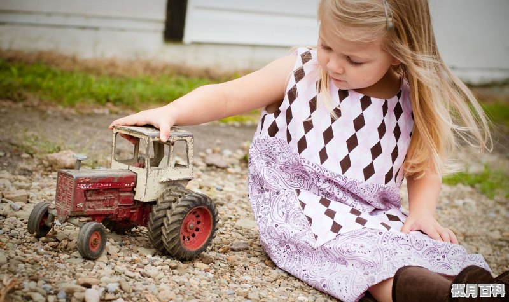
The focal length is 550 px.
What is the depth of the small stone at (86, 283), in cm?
185.0
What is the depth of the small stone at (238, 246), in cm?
256.8
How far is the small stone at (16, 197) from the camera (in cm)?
260.2
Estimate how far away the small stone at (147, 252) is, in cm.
218.9
